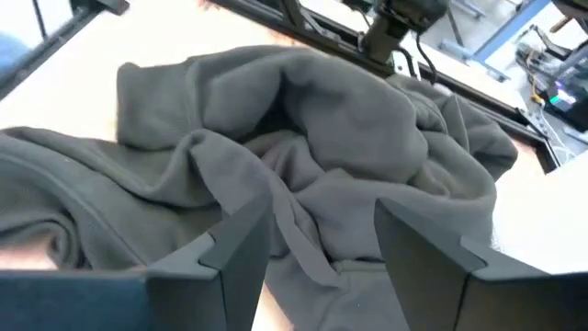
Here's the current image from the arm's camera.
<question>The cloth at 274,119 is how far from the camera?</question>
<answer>Roughly 0.263 m</answer>
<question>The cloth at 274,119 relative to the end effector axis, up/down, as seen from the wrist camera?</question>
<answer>0.002 m up</answer>
